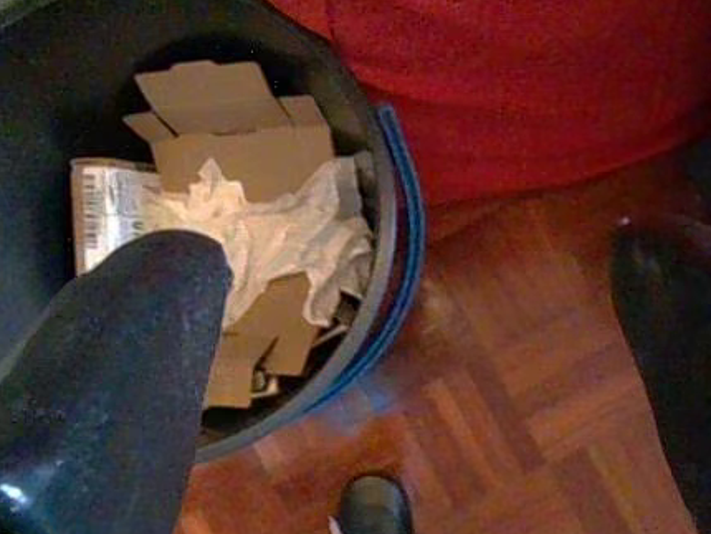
Work out how far point 295,118 is from the camera's viewpoint. Answer in m. Just the number.
0.474
Measure point 295,118 to point 328,43, straight line. Answer in m. Just the number.
0.089
Check which of point 329,343 and point 328,43 is farther from the camera.
point 329,343
